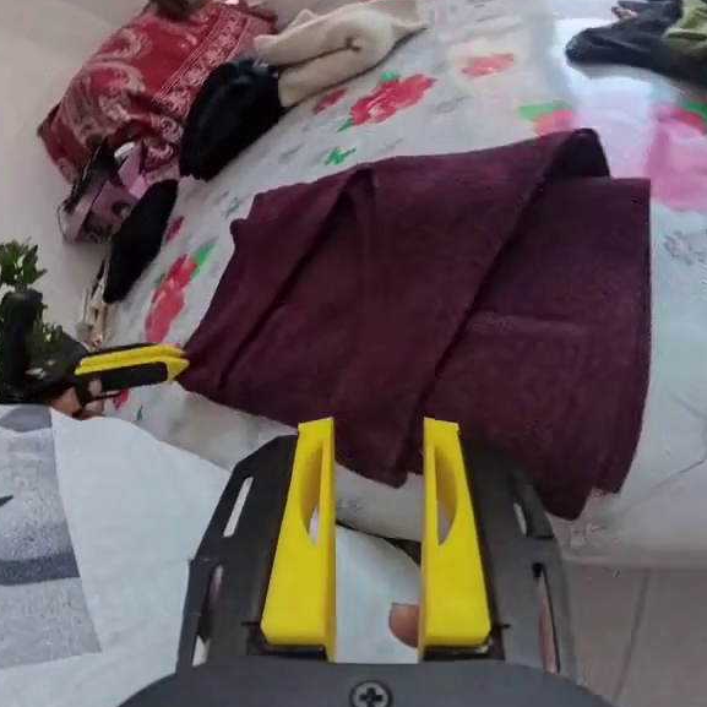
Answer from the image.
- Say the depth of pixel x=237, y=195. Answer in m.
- Roughly 0.638 meters from the viewpoint.
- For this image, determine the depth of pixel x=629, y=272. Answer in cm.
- It's about 17.5 centimeters away.
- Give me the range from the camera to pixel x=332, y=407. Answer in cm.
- 26.1 centimeters or so.
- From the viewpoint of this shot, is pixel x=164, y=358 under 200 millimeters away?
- No
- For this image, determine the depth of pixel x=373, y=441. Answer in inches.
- Close to 9.1 inches.
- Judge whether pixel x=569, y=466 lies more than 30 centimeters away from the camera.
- No
